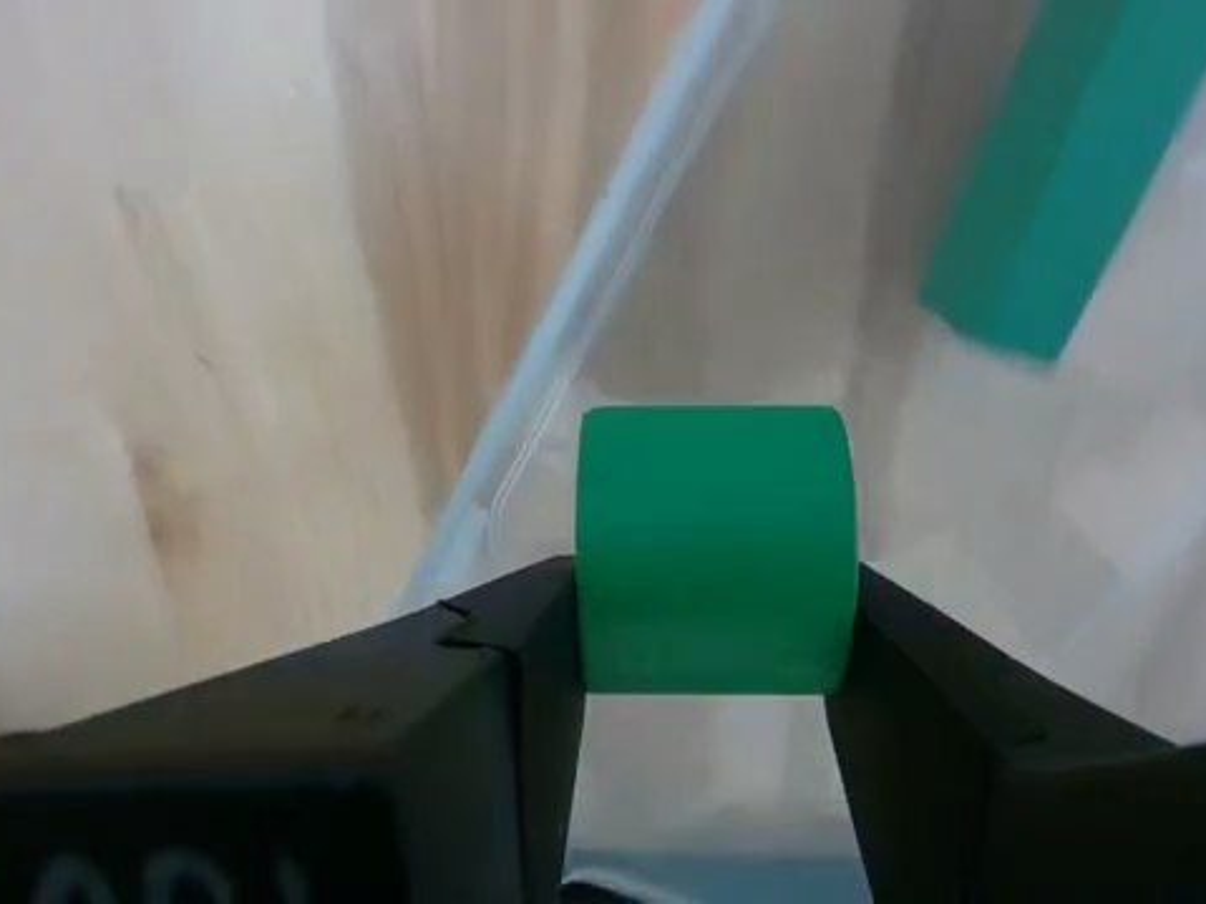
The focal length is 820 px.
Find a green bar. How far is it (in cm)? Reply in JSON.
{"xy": [1078, 162], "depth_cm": 11.2}
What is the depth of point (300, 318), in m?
0.144
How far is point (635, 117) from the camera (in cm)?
12.8
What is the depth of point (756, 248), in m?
0.137
